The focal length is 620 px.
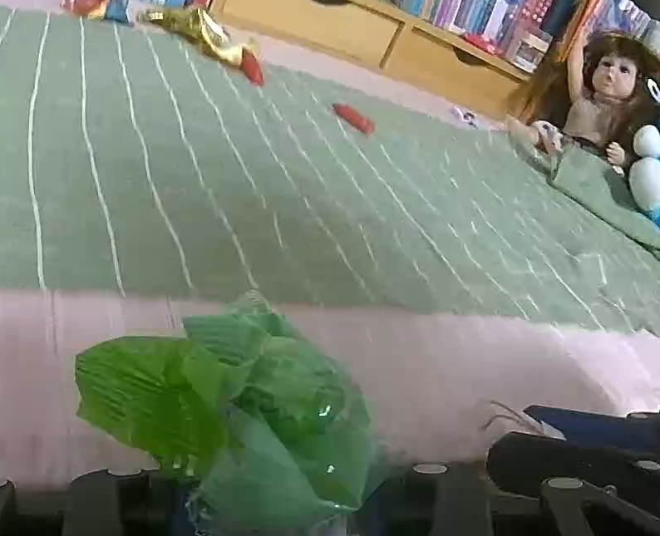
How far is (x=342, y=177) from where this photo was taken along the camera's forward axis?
411 millimetres

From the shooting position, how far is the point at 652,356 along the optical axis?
0.418 m

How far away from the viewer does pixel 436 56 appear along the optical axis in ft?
2.698

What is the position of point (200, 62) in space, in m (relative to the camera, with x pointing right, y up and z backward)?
(-0.105, 0.171, -0.492)

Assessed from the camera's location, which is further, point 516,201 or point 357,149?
point 516,201

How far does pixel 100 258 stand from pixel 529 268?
0.302 m

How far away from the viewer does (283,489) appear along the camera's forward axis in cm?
10.9

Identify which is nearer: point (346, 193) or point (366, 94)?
point (346, 193)

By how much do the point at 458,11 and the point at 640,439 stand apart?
748 millimetres

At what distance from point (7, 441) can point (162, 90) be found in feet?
0.996

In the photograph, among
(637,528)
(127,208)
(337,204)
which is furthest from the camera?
(337,204)

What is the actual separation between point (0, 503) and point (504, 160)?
26.33 inches

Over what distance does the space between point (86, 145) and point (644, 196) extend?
2.127 ft

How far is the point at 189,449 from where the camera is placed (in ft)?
0.377

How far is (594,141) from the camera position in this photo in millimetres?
791

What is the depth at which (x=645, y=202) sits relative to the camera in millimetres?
697

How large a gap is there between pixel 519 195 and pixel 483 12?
1.334 feet

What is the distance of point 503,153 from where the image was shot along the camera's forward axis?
714mm

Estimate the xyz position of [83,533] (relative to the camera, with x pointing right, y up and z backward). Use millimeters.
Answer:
(-34, -37, -76)

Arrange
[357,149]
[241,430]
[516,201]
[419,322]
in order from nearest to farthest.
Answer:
[241,430] → [419,322] → [357,149] → [516,201]

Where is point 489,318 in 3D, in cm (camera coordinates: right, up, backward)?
(8.9, -2.8, -34.1)

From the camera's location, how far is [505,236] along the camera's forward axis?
462 mm
